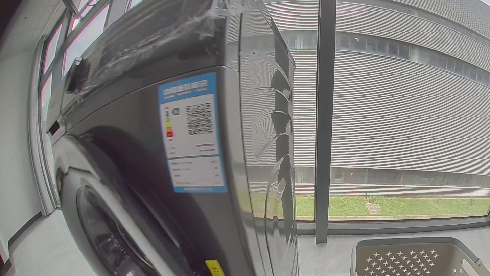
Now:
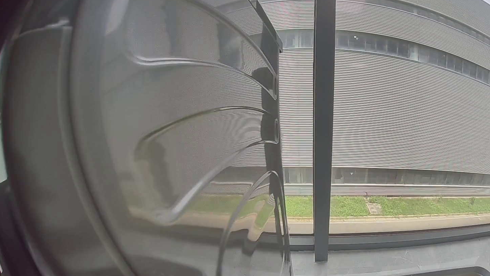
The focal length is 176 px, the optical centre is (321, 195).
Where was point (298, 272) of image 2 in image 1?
[301, 252]
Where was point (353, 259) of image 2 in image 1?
[349, 242]
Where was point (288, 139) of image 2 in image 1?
[294, 136]
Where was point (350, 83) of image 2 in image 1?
[351, 86]
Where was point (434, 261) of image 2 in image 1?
hidden
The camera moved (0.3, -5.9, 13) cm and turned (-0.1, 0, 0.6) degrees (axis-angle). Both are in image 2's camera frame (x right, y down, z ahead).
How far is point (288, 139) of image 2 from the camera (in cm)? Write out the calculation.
Same point in image 1: (294, 136)
Lens distortion: small
Corrected for the turn = (294, 136) rotated by (0.1, 0, -0.6) degrees = (293, 136)
Parallax in x = 293 − 288 = 5 px, too small to triangulate
Depth by eye ≈ 74.9 cm
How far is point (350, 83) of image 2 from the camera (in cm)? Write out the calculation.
Same point in image 1: (351, 86)
Lens distortion: too large to triangulate
Depth by eye ≈ 67.7 cm
